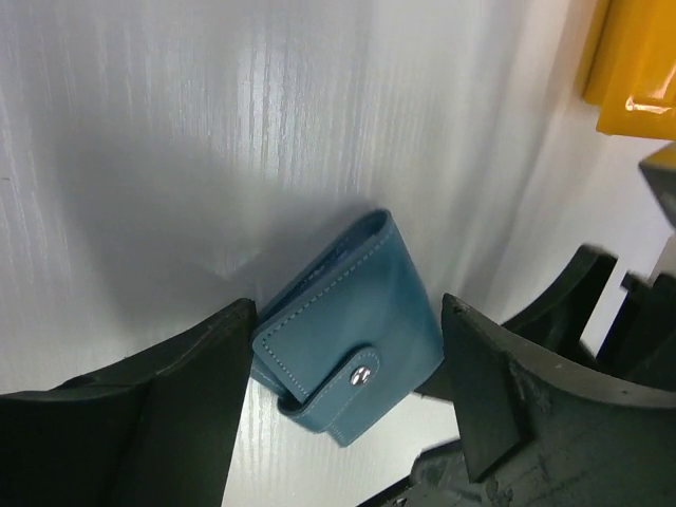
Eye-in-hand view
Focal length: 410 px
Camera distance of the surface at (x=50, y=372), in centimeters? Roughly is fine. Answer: 12 centimeters
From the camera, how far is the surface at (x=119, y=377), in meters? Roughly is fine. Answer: 0.08 meters
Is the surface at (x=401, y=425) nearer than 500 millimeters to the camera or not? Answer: yes
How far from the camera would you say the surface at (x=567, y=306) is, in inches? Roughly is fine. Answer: 8 inches
